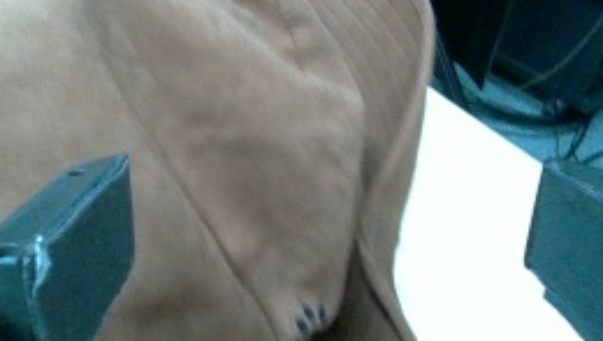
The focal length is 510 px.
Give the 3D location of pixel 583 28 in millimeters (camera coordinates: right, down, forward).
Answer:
(764, -385, 1389)

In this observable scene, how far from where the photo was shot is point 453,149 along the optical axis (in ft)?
1.655

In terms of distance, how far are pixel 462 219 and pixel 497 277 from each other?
0.200 feet

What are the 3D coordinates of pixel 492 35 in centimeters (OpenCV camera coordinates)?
(53.3, -37.7, 142.3)

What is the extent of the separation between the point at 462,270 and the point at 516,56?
1.366m

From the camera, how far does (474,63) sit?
151.6 centimetres

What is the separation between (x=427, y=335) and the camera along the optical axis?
0.349 meters

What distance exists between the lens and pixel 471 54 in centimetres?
150.4

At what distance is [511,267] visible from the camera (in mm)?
396

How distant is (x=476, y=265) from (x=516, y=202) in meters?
0.088

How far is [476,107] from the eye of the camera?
1.603 metres

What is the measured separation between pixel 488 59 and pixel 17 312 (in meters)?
1.560

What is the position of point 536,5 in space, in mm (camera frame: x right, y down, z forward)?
(667, -468, 1447)

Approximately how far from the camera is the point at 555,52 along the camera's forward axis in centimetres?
147.8

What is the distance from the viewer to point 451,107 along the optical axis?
0.561 m

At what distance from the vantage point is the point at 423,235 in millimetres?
418
